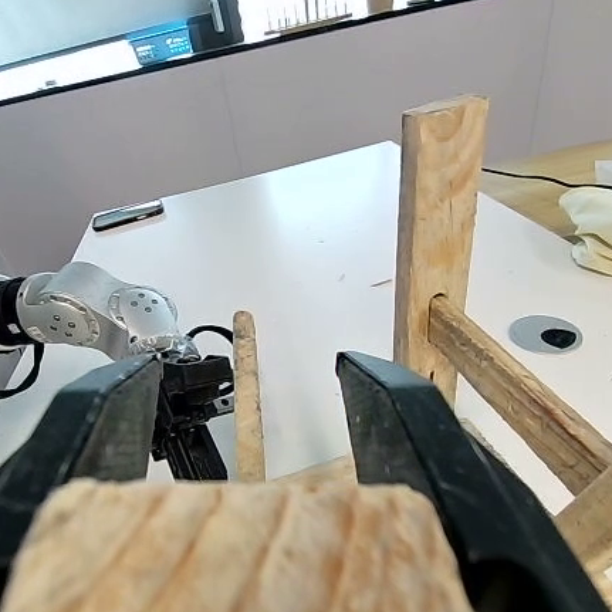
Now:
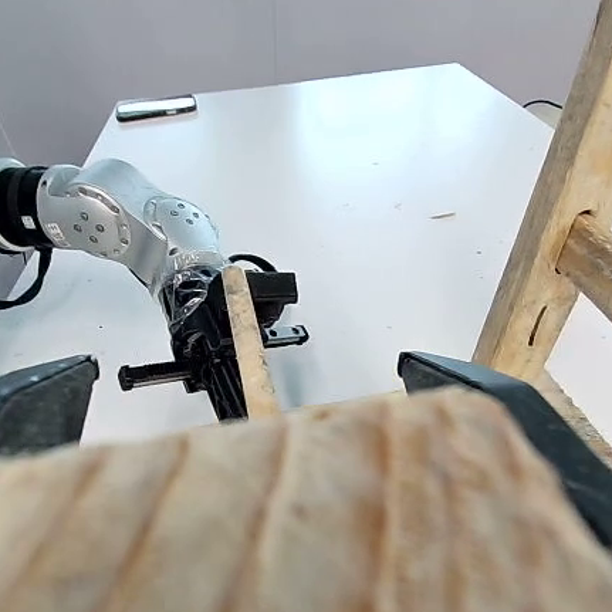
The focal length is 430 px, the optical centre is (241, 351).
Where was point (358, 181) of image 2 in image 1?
[304, 259]
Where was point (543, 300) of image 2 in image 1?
[428, 367]
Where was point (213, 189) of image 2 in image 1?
[179, 283]
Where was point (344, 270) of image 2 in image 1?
[294, 344]
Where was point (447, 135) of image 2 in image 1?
[378, 208]
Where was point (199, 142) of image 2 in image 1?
[165, 241]
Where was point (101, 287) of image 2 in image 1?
hidden
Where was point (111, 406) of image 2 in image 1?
hidden
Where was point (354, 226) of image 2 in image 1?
[301, 302]
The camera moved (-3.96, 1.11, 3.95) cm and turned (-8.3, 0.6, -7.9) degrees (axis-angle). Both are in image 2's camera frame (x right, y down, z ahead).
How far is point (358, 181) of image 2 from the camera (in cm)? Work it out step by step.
In image 1: (304, 259)
Lens distortion: small
With the camera's turn undone = (304, 259) rotated by (8.3, -0.6, 7.9) degrees = (319, 202)
Disparity in x = 319 - 358 = -39 px
Pixels from centre = 319 - 241 = 78 px
Depth = (focal length × move right - pixels from centre × move ahead) / disparity = (430 × (-3.96) - 78 × 3.95) / (-39) = (-1702.8 - 308.1) / (-39) = -2010.9 / (-39) = 51.6 cm
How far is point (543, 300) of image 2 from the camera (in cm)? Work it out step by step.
In image 1: (428, 367)
Lens distortion: small
With the camera's turn undone = (428, 367) rotated by (8.3, -0.6, 7.9) degrees = (423, 330)
Disparity in x = 423 - 543 = -120 px
Pixels from centre = 423 - 241 = 182 px
Depth = (focal length × move right - pixels from centre × move ahead) / disparity = (430 × (-3.96) - 182 × 3.95) / (-120) = (-1702.8 - 718.9) / (-120) = -2421.7 / (-120) = 20.2 cm
